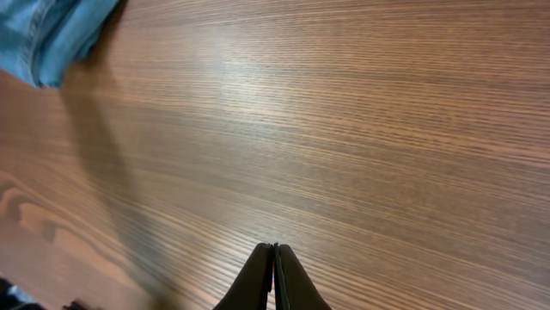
> Depth to point column 470, row 13, please. (Unit: centimetres) Answer in JSON.
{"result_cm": 20.8}
> For this image, determine the depth of point column 499, row 201. (Unit: centimetres) Answer in JSON.
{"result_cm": 20.7}
> Not the pixel distance, the real one: how far is point column 470, row 13 from point column 47, row 184? (Unit: centimetres) Answer in JSON.
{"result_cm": 63.3}
> how far away is point column 83, row 91 from the camera in this shot
(Unit: centimetres) Answer in JSON.
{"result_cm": 42.3}
> Give me the range from the camera to point column 47, row 184. (Unit: centimetres) Answer in JSON.
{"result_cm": 48.6}
> Is point column 454, row 214 set back farther from the camera than point column 310, row 86? Answer in JSON.
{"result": false}
> depth of point column 337, row 57
(Unit: centimetres) Answer in JSON.
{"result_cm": 25.3}
